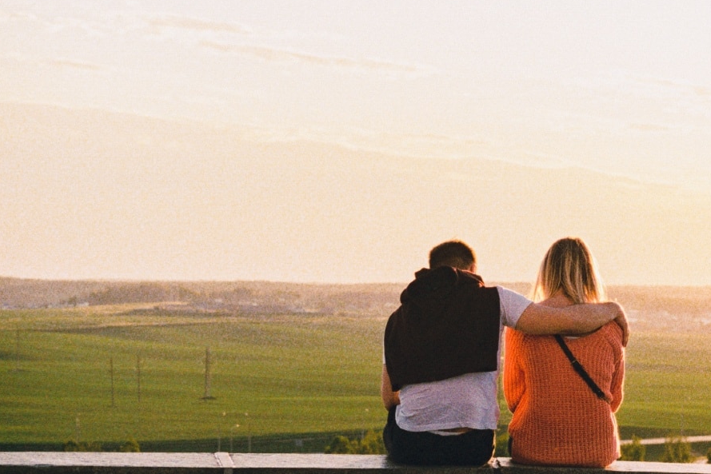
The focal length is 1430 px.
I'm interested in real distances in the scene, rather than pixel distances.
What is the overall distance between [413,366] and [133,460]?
1.40 m

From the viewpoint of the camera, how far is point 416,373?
6933 millimetres

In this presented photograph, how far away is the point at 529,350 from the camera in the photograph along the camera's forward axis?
7034 millimetres

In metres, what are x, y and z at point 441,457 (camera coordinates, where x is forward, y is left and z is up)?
(6.91, -0.41, -1.07)

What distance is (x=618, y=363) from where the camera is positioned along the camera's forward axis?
279 inches

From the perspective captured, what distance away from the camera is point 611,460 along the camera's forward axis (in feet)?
23.3

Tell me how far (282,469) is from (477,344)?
1.10m

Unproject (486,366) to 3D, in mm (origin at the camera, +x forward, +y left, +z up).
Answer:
(6901, -634, -627)

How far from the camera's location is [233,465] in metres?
6.77

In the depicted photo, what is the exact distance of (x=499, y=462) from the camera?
710 cm

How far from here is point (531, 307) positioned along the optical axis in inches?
272

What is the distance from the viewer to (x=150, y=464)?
22.2 feet

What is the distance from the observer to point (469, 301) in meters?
6.89

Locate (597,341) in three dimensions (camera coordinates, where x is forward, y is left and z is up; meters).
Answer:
(7.00, -1.19, -0.52)

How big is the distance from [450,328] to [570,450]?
86 centimetres

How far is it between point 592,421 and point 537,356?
42cm

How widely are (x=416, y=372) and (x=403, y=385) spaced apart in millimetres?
129
